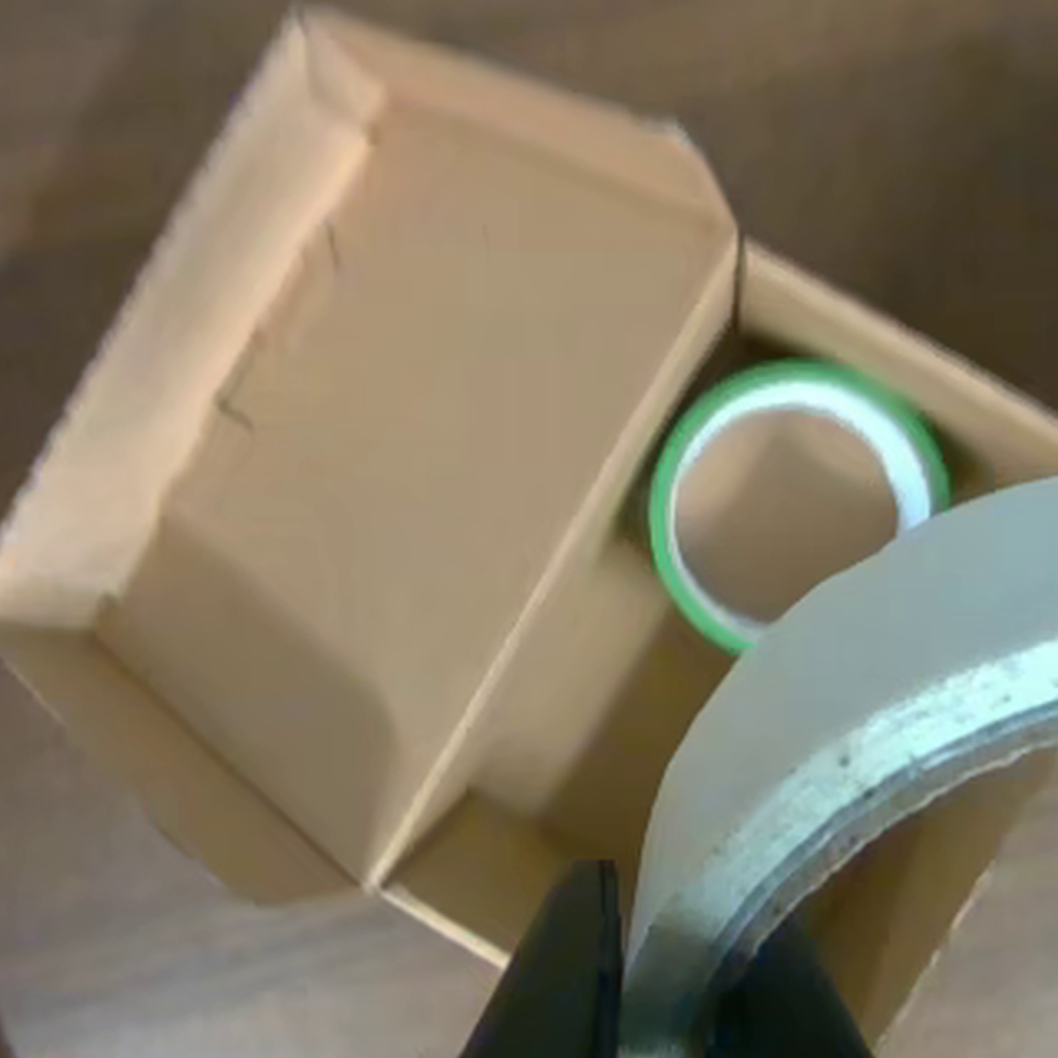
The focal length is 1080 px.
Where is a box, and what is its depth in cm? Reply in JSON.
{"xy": [322, 606], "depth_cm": 29.5}
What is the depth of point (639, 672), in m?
0.370
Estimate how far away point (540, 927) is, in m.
0.079
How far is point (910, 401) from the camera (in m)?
0.309
